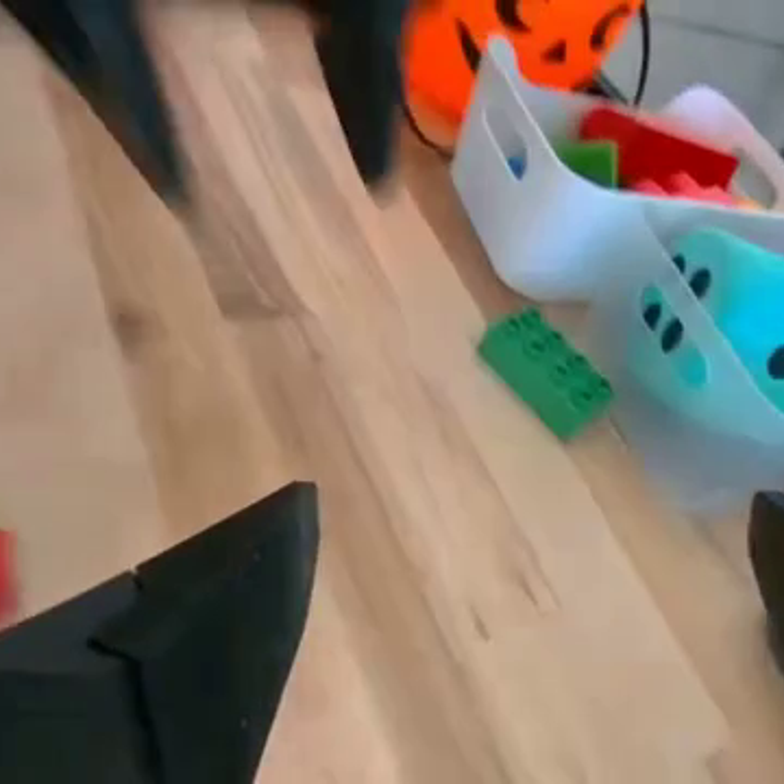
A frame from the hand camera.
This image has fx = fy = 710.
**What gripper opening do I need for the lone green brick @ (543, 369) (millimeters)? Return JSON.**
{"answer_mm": 37}

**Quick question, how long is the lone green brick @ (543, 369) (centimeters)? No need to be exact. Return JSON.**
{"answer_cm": 7}

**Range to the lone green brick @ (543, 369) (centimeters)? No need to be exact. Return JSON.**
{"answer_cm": 33}

